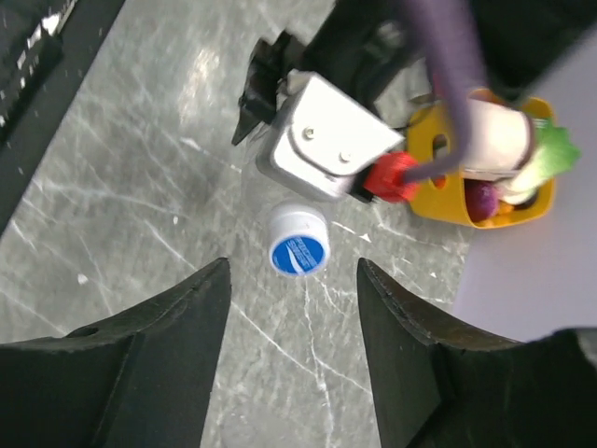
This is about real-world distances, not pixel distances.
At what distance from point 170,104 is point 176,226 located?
0.434 feet

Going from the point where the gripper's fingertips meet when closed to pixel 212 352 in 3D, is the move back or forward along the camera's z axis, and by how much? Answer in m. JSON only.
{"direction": "back", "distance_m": 0.028}

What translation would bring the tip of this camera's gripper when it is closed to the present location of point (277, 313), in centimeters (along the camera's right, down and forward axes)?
(-3.2, 10.3, 34.1)

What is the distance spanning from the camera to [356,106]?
158mm

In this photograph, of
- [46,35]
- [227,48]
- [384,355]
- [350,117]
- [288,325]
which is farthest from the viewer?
[288,325]

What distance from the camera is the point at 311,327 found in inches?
20.68

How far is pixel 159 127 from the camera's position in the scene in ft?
1.272

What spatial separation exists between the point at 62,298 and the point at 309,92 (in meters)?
0.331

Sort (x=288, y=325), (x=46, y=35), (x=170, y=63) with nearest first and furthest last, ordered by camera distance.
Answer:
(x=46, y=35) < (x=170, y=63) < (x=288, y=325)

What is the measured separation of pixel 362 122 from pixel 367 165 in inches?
0.74

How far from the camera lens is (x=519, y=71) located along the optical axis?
165mm

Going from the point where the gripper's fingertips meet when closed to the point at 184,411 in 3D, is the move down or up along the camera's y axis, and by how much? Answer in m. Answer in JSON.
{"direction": "down", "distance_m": 0.030}

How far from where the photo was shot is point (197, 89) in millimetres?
408

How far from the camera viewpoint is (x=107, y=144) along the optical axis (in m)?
0.361

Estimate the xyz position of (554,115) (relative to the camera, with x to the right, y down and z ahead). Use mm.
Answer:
(508, -217, 740)

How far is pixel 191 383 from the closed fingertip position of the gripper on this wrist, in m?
0.061

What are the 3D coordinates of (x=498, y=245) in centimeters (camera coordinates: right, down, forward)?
(38.5, 4.8, 72.7)

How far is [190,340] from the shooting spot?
98 millimetres

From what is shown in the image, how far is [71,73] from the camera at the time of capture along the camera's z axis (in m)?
0.343

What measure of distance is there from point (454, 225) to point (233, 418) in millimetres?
519

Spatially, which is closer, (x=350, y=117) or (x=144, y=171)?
(x=350, y=117)

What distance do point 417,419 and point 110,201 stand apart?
372mm

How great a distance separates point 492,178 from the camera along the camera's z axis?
55.3cm

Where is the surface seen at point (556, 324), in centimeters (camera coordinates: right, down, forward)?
(41.7, 17.0, 60.3)

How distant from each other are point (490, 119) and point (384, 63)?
1.203ft

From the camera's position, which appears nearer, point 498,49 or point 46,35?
point 498,49
